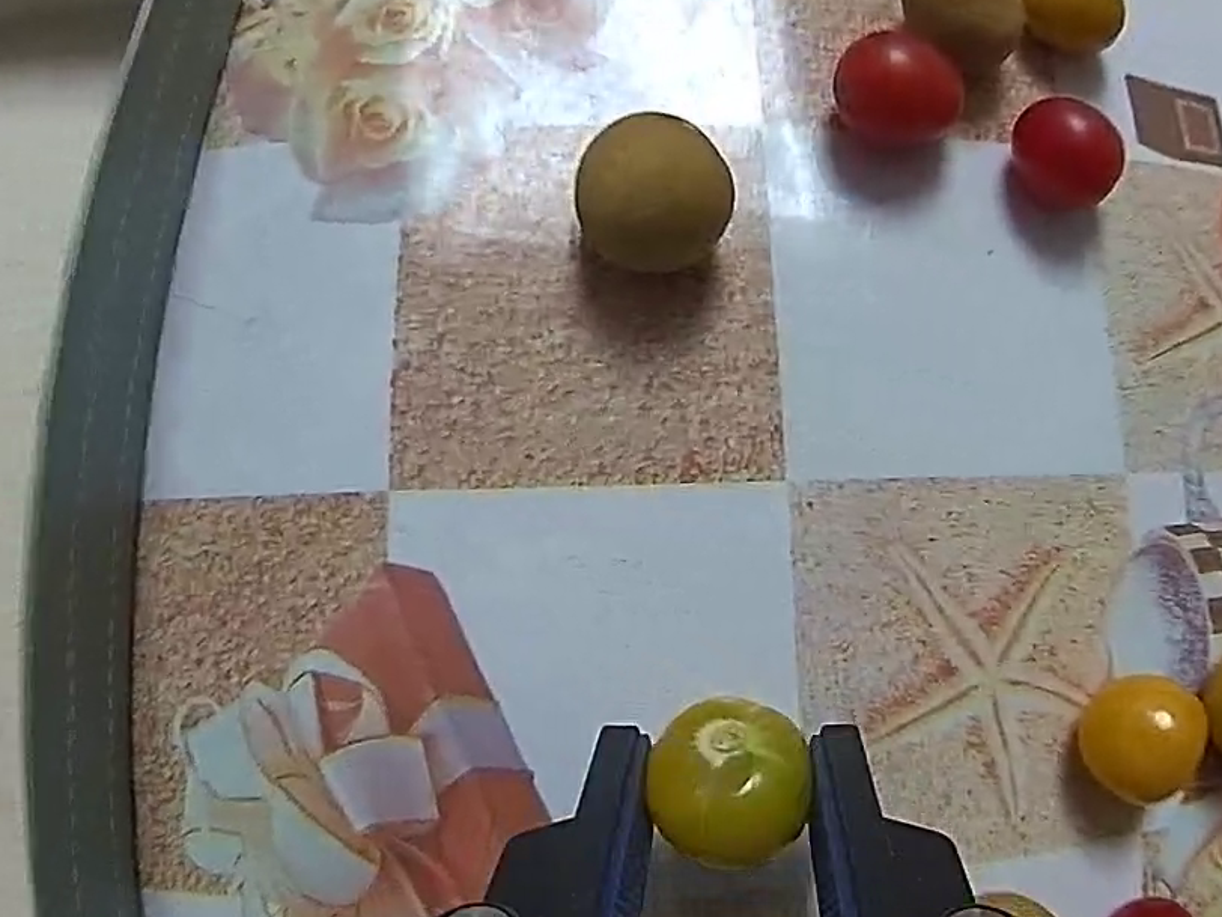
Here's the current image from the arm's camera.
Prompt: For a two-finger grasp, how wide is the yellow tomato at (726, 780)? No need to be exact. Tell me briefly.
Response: Probably around 21 millimetres.

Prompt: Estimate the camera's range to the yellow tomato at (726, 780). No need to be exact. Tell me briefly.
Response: 110 millimetres or so.

